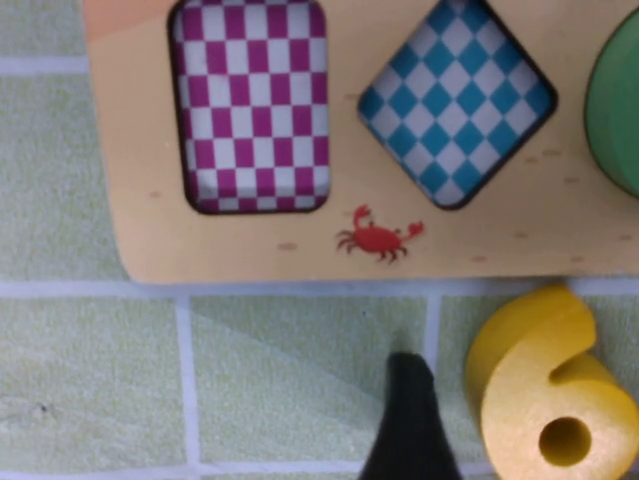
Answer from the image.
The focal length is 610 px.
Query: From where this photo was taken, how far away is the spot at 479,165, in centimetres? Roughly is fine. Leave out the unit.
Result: 10
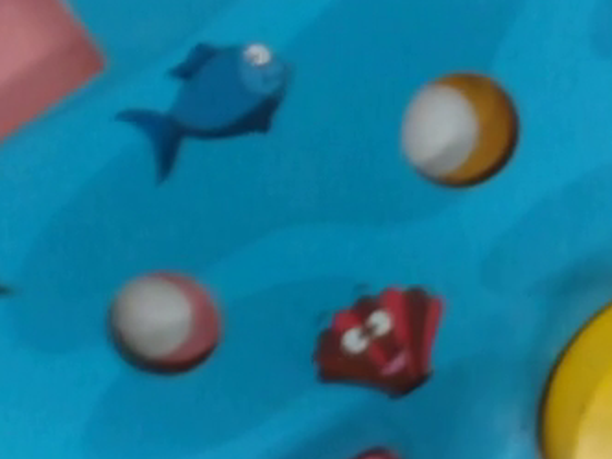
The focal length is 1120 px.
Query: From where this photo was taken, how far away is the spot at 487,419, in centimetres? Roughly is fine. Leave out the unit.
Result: 12
